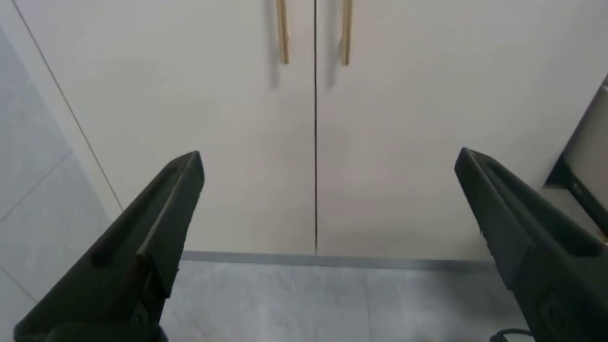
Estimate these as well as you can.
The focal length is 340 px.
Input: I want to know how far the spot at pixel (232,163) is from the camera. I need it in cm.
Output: It's roughly 58.5 cm from the lens.
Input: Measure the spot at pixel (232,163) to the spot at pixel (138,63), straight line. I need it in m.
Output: roughly 0.205 m
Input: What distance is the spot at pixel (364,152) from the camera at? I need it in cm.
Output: 55.2 cm.
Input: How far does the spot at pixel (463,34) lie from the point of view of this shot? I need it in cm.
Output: Close to 42.9 cm.
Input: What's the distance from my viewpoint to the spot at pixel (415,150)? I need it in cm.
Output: The depth is 54.4 cm.
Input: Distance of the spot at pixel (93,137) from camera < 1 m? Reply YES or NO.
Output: YES
